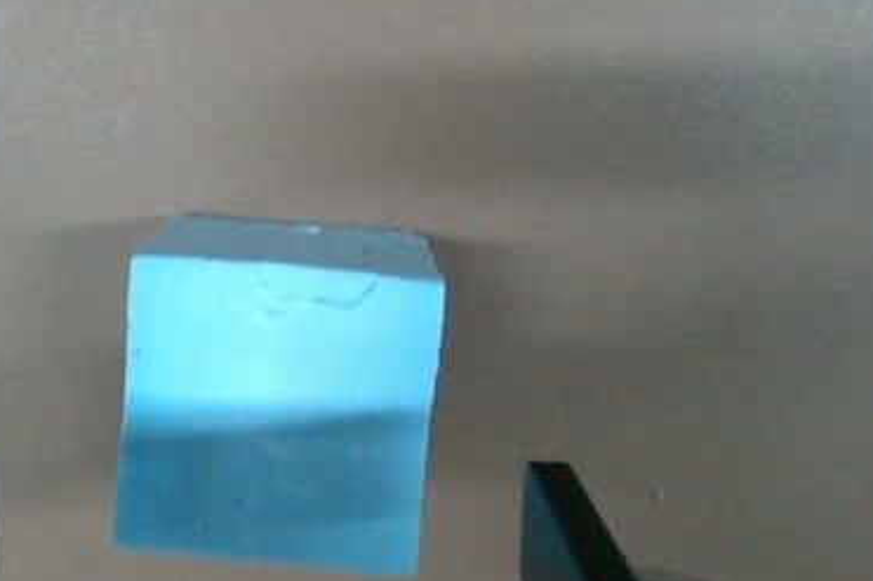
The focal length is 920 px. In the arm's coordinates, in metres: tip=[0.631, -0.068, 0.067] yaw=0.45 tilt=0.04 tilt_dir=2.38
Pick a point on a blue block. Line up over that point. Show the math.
Blue block: at (276, 396)
Where the gripper would land: (257, 504)
Gap right in the picture ~ 0.003 m
Gap up in the picture ~ 0.021 m
Picture right, in the arm's axes = (cos(yaw), sin(yaw)) = (cos(0.45), sin(0.45)) = (0.900, 0.435)
Picture up, in the arm's axes = (-sin(yaw), cos(yaw)) = (-0.435, 0.900)
Move = gap right * picture right + gap up * picture up = 0.003 * (0.900, 0.435) + 0.021 * (-0.435, 0.900) = (-0.006, 0.020) m
Goal = tip + move = (0.631, -0.068) + (-0.006, 0.020) = (0.625, -0.048) m
Distance to move = sqrt((-0.006)**2 + 0.020**2) = 0.021 m
Already lined up (within 0.02 m)? 0.021 >= 0.02, so no
